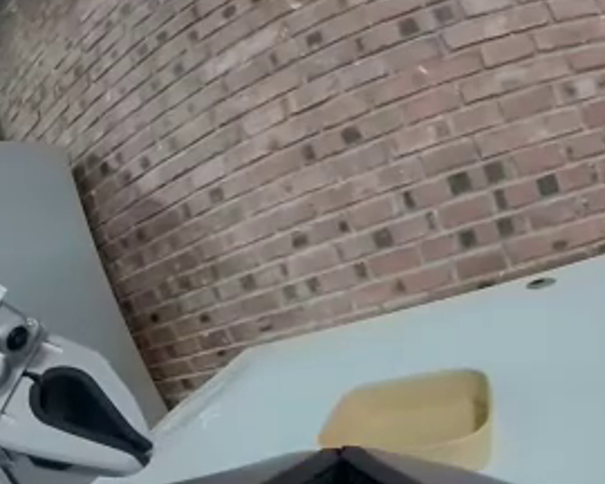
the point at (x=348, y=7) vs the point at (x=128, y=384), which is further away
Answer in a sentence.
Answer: Depth comparison of the point at (x=348, y=7) and the point at (x=128, y=384): the farther is the point at (x=128, y=384).
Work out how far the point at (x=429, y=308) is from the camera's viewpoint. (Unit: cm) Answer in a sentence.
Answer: From where the picture was taken, the point at (x=429, y=308) is about 67.3cm away.
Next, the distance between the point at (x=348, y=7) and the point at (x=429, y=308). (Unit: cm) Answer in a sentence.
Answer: Measured in 3D, the distance from the point at (x=348, y=7) to the point at (x=429, y=308) is 67.8cm.
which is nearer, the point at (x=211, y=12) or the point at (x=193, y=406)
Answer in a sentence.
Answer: Looking at the point at (x=211, y=12) and the point at (x=193, y=406), the camera sits closer to the point at (x=193, y=406).
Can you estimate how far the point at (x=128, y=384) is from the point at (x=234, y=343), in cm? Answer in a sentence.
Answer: The point at (x=128, y=384) lies at a distance from the point at (x=234, y=343) of about 33.3cm.
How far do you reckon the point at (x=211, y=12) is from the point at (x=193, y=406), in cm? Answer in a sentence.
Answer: The straight-line distance between the point at (x=211, y=12) and the point at (x=193, y=406) is 92.4cm.
